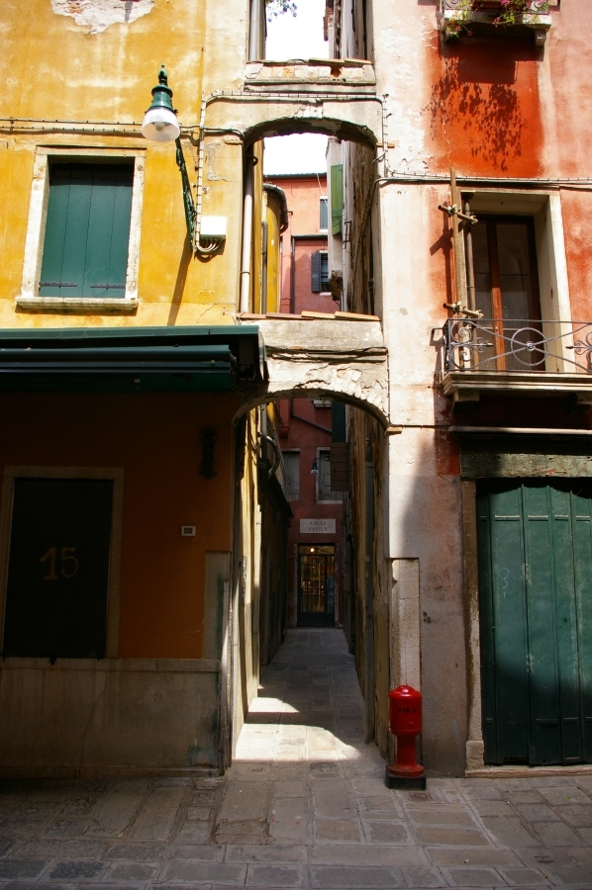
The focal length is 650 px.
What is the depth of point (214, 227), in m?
7.059
